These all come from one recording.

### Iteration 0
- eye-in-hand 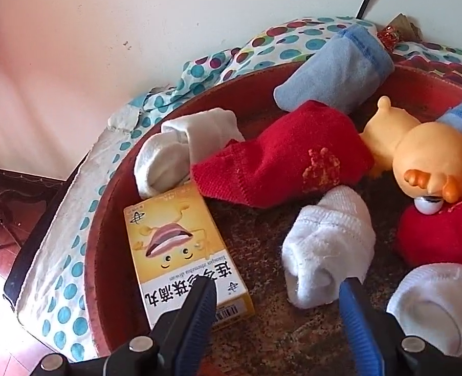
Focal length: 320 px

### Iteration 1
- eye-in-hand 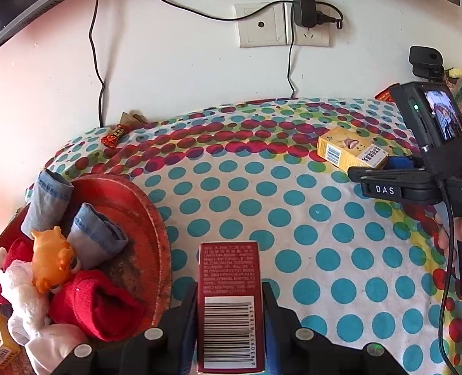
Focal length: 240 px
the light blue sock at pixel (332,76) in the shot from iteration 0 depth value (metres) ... 0.221
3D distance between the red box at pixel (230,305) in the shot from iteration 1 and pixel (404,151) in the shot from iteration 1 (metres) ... 0.368
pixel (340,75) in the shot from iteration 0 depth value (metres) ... 0.220
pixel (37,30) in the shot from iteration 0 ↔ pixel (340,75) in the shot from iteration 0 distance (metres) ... 0.777
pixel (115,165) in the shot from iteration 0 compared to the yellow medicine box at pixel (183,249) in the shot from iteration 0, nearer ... yellow medicine box at pixel (183,249) in the shot from iteration 0
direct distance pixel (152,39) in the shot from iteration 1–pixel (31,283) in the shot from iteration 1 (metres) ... 0.399
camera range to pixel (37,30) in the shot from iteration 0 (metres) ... 0.617
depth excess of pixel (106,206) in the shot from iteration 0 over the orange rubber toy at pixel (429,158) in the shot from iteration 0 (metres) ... 0.051
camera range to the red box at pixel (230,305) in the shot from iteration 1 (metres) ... 0.093
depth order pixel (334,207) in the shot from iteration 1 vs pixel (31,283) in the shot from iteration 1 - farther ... pixel (334,207) in the shot from iteration 1
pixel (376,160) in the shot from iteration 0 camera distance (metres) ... 0.173
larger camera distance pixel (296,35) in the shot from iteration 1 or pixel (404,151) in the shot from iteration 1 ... pixel (296,35) in the shot from iteration 1
